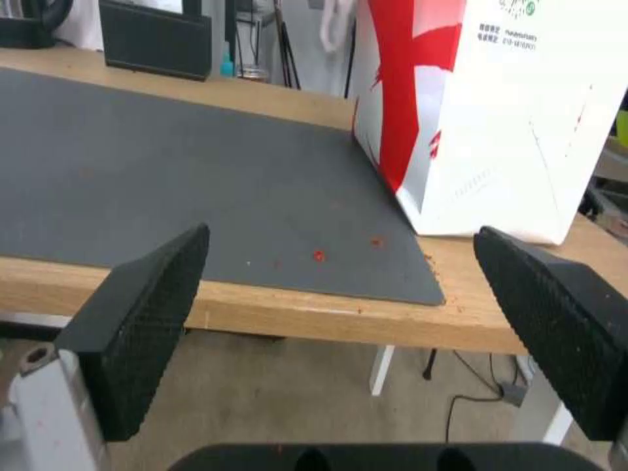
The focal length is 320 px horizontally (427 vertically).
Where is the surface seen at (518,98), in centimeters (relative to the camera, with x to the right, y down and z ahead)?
(19.5, -10.1, 30.6)

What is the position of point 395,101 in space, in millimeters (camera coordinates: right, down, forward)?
(92, -120, 373)

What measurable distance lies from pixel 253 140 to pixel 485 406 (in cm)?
132.5

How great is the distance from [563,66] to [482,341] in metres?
0.213

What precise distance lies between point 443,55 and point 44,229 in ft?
1.199

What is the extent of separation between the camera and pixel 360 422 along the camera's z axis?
3.772 ft

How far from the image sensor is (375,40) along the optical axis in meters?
0.416

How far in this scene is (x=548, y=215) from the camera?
345 mm

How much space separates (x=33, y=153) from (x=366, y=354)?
1252 millimetres

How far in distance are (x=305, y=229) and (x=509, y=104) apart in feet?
0.720

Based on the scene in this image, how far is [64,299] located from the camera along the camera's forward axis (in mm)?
214

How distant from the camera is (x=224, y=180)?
36.2 cm

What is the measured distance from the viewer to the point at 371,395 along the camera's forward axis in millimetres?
1242

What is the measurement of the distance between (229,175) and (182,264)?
0.949 feet

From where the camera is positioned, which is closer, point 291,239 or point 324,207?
point 291,239

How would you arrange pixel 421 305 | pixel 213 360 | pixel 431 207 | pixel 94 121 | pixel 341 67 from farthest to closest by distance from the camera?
pixel 341 67 → pixel 213 360 → pixel 94 121 → pixel 431 207 → pixel 421 305

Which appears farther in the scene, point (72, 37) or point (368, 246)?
point (72, 37)

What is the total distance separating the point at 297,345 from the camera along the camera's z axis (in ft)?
4.391

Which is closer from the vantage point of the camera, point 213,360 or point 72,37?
point 72,37

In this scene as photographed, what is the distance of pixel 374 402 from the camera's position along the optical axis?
122.0cm

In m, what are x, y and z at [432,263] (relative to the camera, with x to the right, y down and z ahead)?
(0.111, 0.019, 0.307)

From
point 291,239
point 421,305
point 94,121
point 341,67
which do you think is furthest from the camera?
point 341,67

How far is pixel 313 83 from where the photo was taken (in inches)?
121.65
